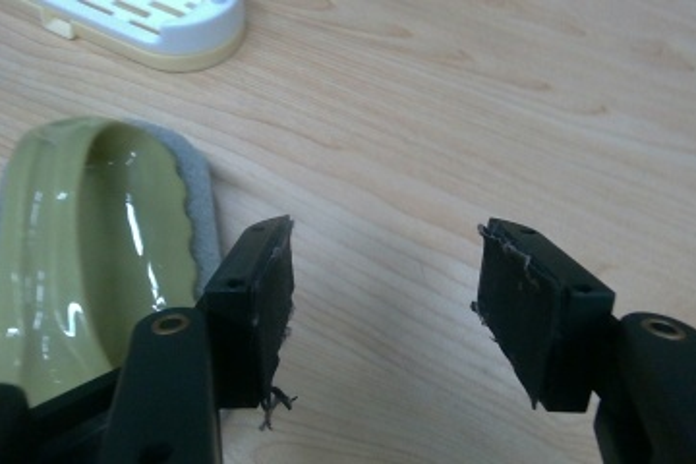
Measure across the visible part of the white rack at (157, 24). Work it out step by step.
True size ≈ 9.5 cm
Opposite edges: (58, 35), (242, 35)
Size in the image = 242 - 58 = 184 px
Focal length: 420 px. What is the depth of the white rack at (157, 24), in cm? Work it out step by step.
Distance = focal length * true size / size in the image = 420 * 9.5 / 184 = 21.7 cm
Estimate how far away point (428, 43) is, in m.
0.244
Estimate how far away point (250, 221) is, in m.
0.183
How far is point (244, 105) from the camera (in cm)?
21.1
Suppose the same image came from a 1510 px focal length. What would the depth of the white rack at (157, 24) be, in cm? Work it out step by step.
Distance = focal length * true size / size in the image = 1510 * 9.5 / 184 = 78.0 cm
